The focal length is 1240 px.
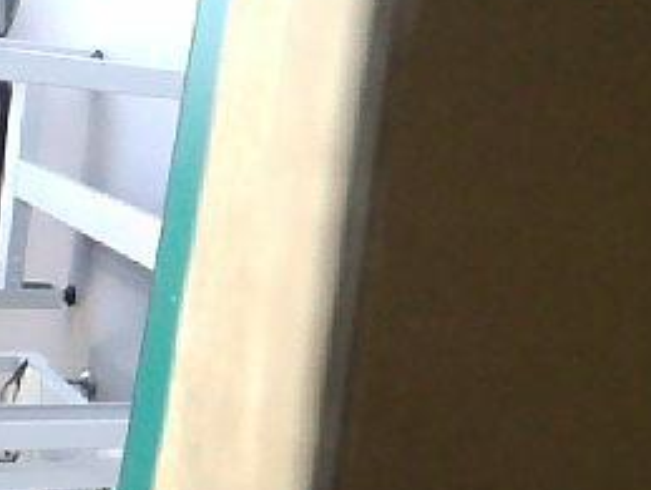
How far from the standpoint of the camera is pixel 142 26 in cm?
268.0

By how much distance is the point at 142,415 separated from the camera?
600 millimetres

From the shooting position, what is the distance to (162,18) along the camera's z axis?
2.60 meters

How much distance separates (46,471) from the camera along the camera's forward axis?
2.40 m
